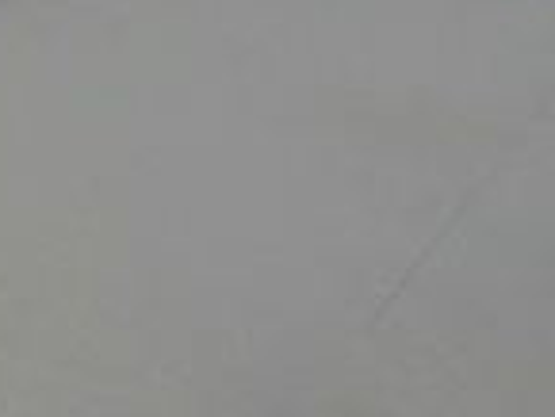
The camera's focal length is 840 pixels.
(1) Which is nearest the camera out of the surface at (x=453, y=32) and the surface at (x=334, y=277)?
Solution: surface at (x=334, y=277)
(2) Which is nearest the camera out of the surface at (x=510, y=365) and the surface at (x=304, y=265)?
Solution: surface at (x=510, y=365)
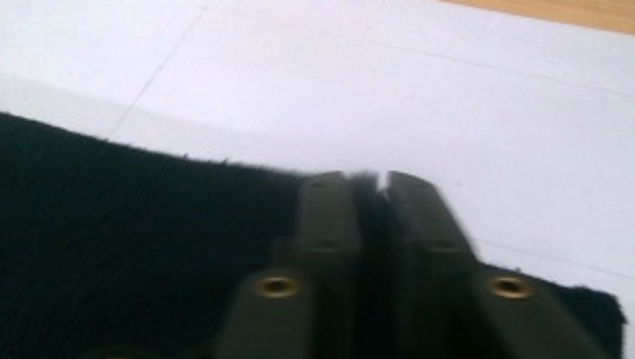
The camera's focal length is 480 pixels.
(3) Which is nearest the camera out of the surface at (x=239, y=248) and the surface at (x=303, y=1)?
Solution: surface at (x=239, y=248)
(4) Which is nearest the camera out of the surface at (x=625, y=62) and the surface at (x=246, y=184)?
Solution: surface at (x=246, y=184)
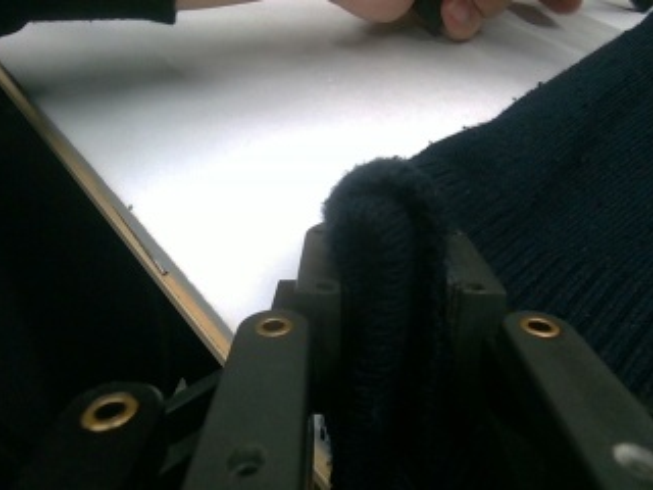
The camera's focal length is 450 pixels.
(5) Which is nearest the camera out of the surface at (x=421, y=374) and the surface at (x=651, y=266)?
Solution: surface at (x=421, y=374)
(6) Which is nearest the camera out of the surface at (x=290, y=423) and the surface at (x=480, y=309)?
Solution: surface at (x=290, y=423)
